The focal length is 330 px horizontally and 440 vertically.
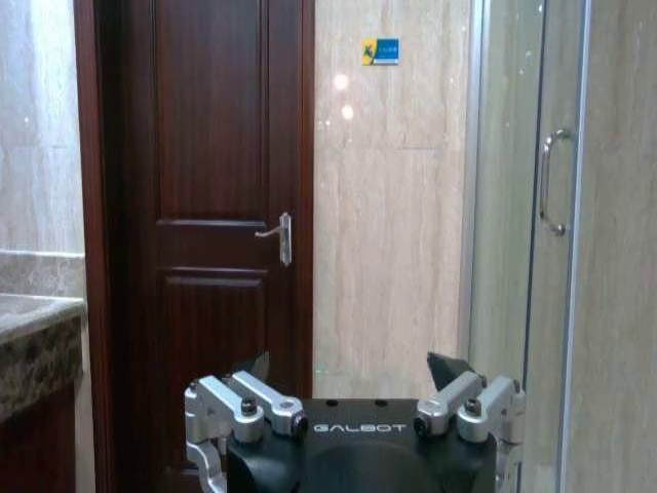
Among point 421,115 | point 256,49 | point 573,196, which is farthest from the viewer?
point 256,49

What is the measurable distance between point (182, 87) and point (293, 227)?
0.567 meters

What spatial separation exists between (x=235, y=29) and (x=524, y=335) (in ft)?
3.868

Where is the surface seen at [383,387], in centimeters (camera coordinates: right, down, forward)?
(17.8, 34.7, 113.8)

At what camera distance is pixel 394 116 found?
3.608 ft

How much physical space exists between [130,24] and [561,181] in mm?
1427

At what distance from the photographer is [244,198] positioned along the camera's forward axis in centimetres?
123.7

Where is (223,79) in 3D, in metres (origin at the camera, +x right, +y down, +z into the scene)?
(-0.396, -0.475, 1.224)

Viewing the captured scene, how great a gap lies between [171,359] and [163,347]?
0.156ft

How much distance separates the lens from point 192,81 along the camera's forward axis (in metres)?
1.231

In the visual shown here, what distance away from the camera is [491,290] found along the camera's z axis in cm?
94.8

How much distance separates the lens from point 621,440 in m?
1.092

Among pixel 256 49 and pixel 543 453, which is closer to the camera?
pixel 543 453

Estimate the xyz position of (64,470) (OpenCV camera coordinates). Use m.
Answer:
(-0.960, 0.591, 1.197)

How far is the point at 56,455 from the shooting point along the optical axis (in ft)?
3.821

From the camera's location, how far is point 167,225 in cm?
125.7

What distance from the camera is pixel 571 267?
2.130ft

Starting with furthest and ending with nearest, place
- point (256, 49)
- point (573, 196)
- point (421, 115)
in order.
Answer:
point (256, 49) > point (421, 115) > point (573, 196)

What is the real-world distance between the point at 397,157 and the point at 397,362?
1.691 ft

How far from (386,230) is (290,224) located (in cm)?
35.1

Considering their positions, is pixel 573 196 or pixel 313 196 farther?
pixel 313 196

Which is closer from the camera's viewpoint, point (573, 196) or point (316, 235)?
point (573, 196)

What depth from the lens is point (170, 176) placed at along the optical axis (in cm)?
125.0
